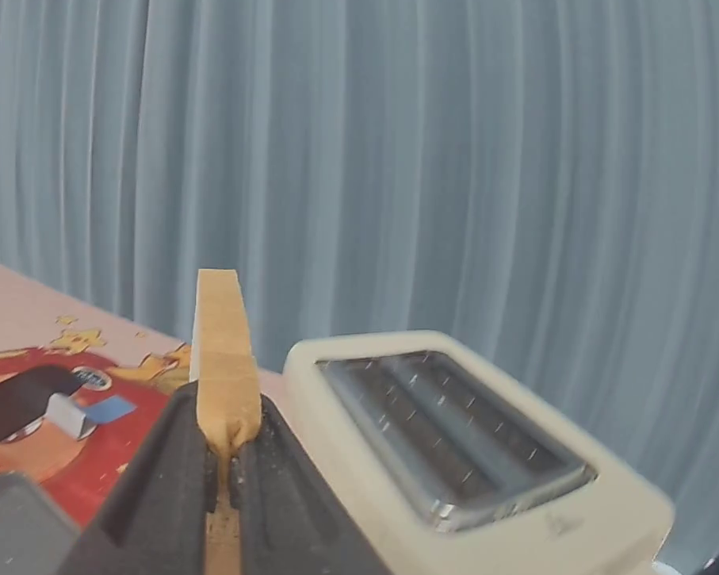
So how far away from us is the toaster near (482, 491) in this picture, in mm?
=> About 183 mm from the camera.
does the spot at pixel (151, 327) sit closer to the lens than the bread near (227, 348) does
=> no
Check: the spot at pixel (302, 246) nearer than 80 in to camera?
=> yes
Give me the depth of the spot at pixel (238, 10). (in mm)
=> The spot at pixel (238, 10) sits about 914 mm away.
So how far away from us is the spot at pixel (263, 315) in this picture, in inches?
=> I'd estimate 44.1 in.
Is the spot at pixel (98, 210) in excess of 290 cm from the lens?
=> no
